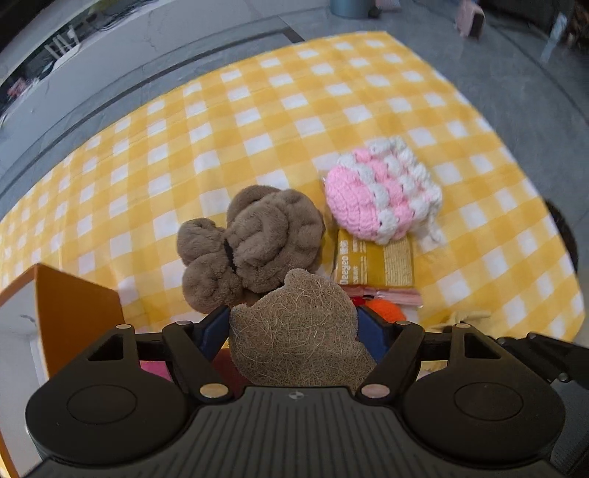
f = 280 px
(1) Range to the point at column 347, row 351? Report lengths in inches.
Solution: about 5.1 in
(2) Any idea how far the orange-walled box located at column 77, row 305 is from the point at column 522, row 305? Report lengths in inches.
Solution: about 16.4 in
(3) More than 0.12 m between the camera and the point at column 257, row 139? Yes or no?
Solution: yes
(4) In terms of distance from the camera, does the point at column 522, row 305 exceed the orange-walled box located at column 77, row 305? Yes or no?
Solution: yes
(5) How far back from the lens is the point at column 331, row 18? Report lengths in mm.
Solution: about 1051 mm
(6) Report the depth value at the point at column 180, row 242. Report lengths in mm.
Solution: about 207 mm
